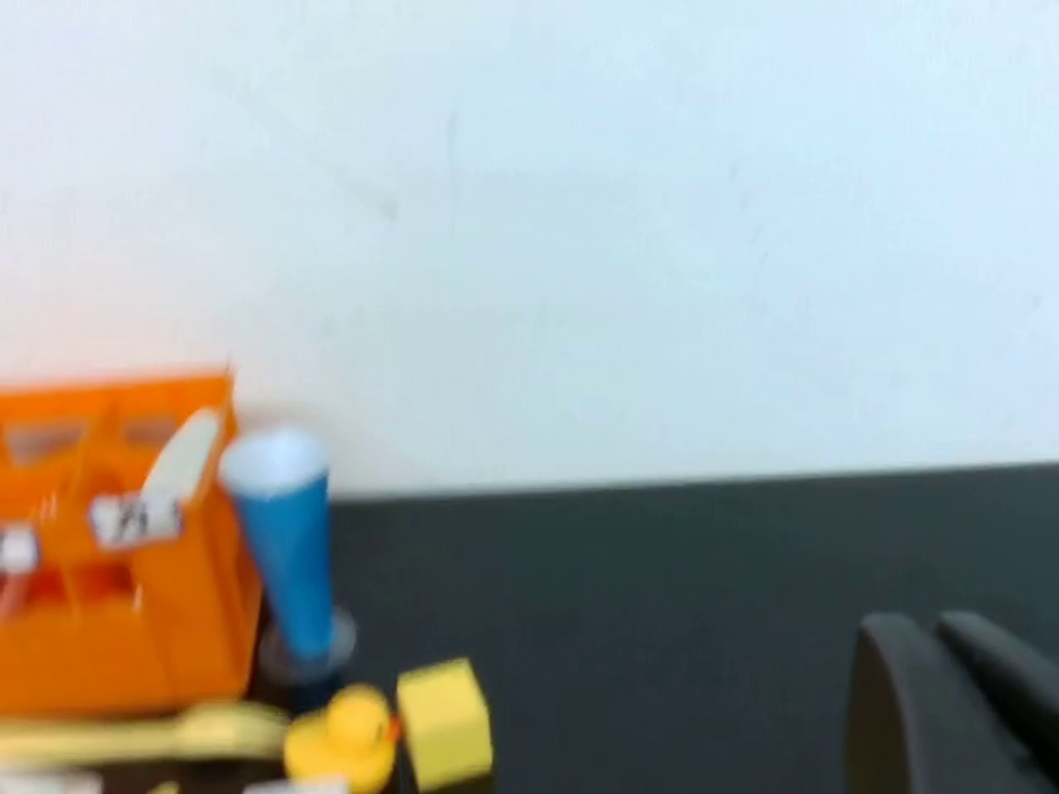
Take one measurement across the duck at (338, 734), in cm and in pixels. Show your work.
Real size ≈ 5.5 cm
Opposite edges: (291, 723), (396, 748)
Size in pixels = √((396 - 291)² + (748 - 723)²) = 108 px
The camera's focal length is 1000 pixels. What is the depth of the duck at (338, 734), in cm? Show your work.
Distance from the camera = focal length · real size / size in pixels = 1000 · 5.5 / 108 = 50.9 cm
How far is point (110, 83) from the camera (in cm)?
57.3
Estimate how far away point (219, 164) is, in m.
0.60
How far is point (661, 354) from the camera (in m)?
0.68
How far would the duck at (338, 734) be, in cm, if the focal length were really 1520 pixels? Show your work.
Distance from the camera = focal length · real size / size in pixels = 1520 · 5.5 / 108 = 77.4 cm
